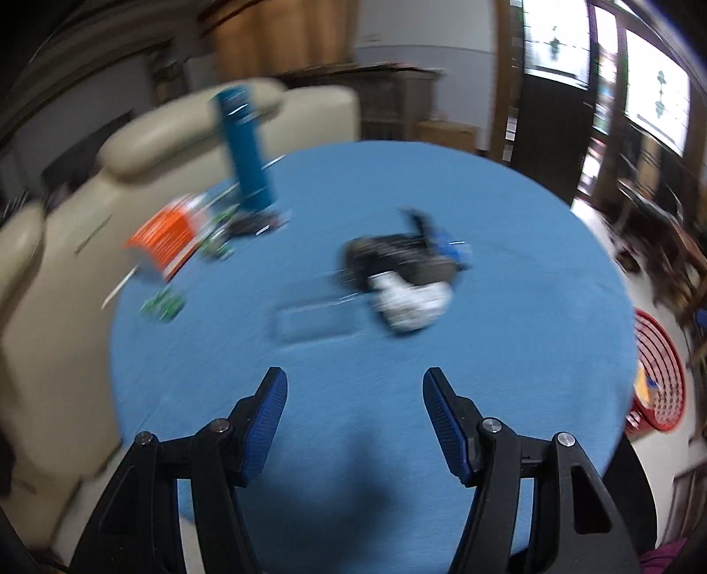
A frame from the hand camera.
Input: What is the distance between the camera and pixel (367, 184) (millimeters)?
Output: 476mm
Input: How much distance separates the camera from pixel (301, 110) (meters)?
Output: 0.676m
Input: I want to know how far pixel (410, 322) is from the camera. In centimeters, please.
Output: 24.1cm
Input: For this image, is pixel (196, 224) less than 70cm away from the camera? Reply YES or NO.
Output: YES
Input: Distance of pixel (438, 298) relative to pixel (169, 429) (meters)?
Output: 0.286m
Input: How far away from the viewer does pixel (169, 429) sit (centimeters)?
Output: 19.5cm
